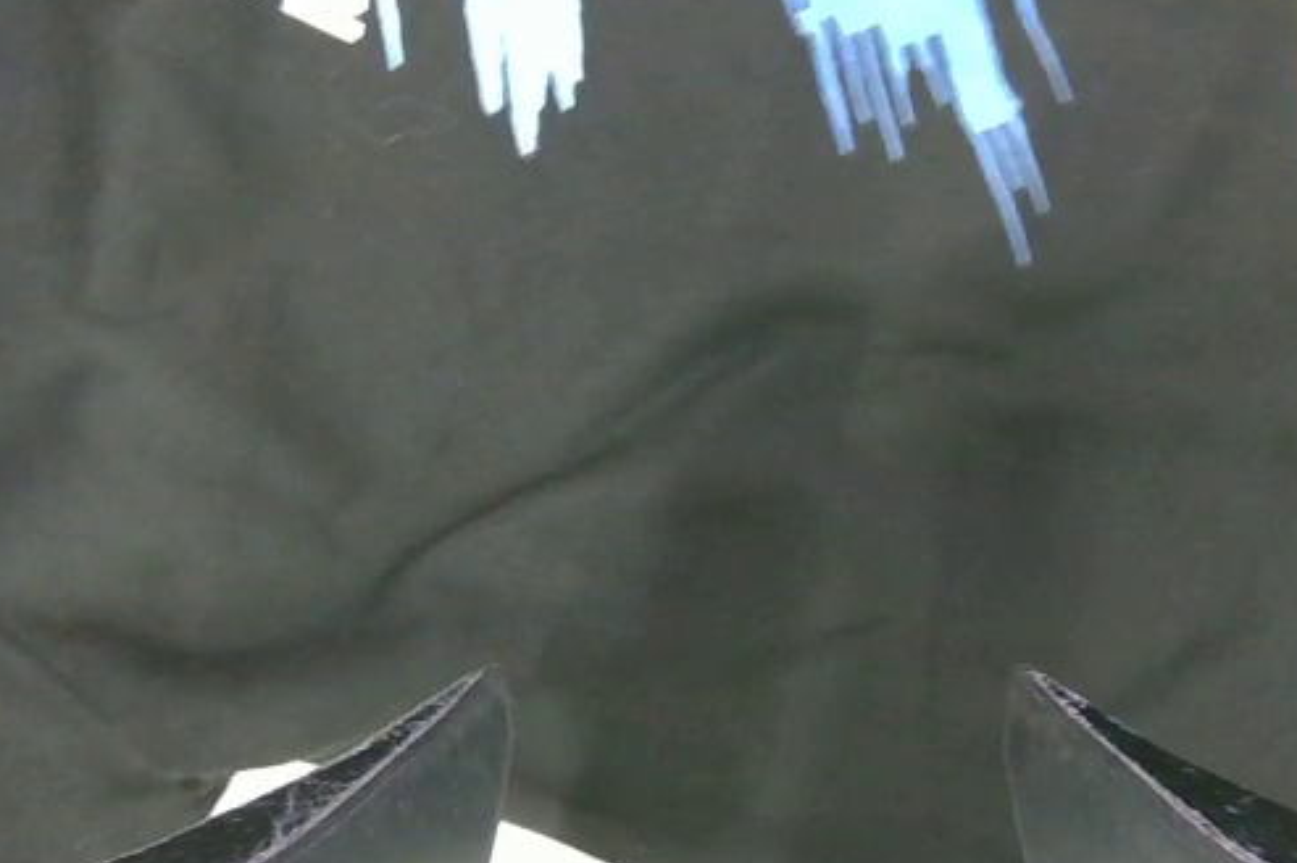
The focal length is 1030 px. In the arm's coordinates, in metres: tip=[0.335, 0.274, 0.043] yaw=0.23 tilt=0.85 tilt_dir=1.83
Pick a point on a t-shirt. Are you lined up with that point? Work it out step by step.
T-shirt: at (753, 338)
Where the gripper would land, going straight down: (763, 676)
Gap right in the image ≈ -0.001 m
Gap up in the image ≈ 0.057 m
Image right, in the arm's axes = (cos(yaw), sin(yaw)) = (cos(0.23), sin(0.23)) = (0.974, 0.228)
Image up, in the arm's axes = (-sin(yaw), cos(yaw)) = (-0.228, 0.974)
Move = gap right × image right + gap up × image up = -0.001 × (0.974, 0.228) + 0.057 × (-0.228, 0.974) = (-0.014, 0.055) m
New position = tip + move = (0.335, 0.274) + (-0.014, 0.055) = (0.321, 0.329) m
Length of the move = √((-0.014)² + 0.055²) = 0.057 m
Lined up (within 0.02 m)? 0.057 ≥ 0.02, so no
